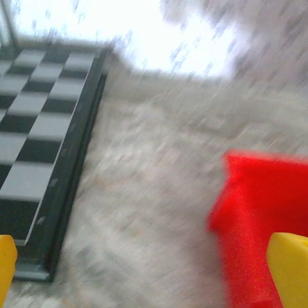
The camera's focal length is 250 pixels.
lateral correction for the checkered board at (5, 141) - Left 14.6 centimeters
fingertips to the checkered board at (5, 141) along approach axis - 18.1 centimeters
